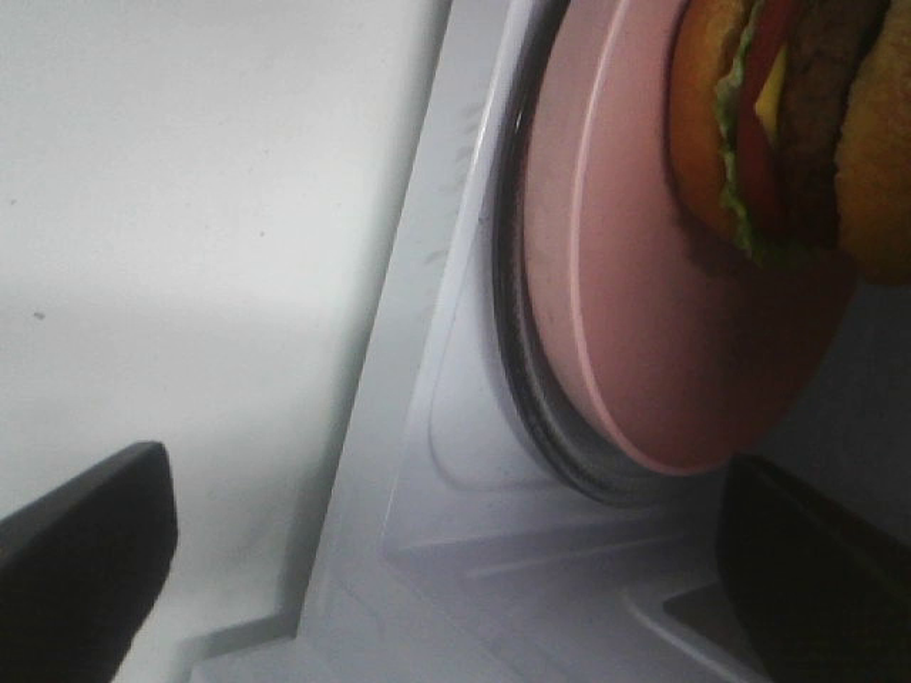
If the end effector should aim straight at the burger seen at (789, 114), what in-plane move is needed, in millimetres? right 100 mm; up 52 mm
Left or right of the gripper: the round pink plate seen at (681, 347)? right
Would the round pink plate seen at (681, 347) remain out ahead of the end effector after it moves 300 mm forward? no
